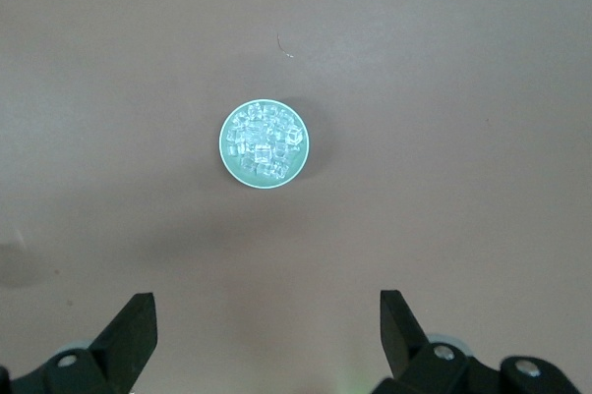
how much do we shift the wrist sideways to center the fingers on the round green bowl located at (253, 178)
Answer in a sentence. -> For the fingers to line up with the round green bowl located at (253, 178), the hand should shift 0.048 m left.
